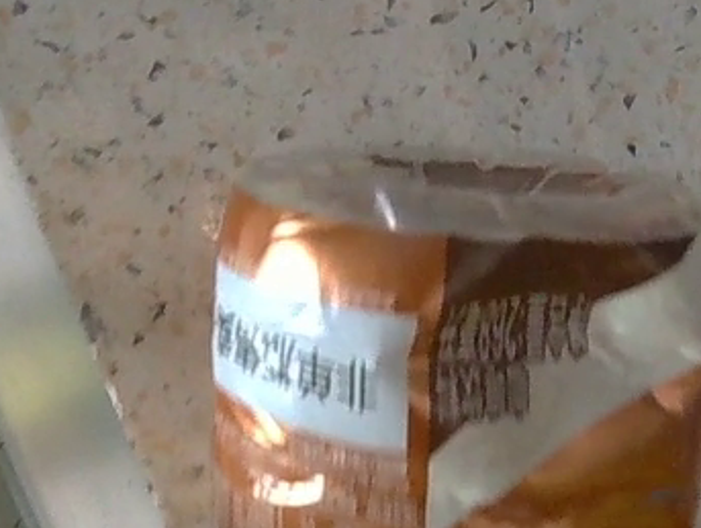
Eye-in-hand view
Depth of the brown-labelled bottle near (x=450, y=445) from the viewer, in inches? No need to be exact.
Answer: Estimated at 3 in.
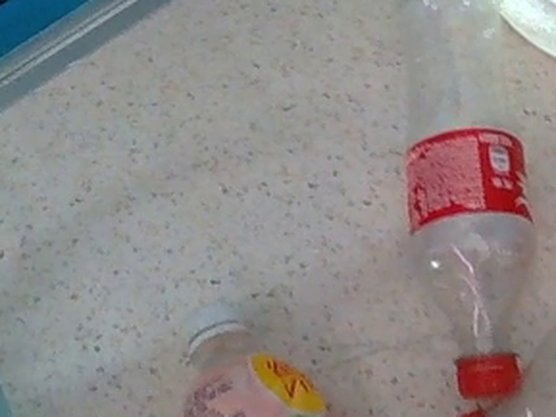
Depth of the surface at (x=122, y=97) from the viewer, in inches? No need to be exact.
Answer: Estimated at 21 in.
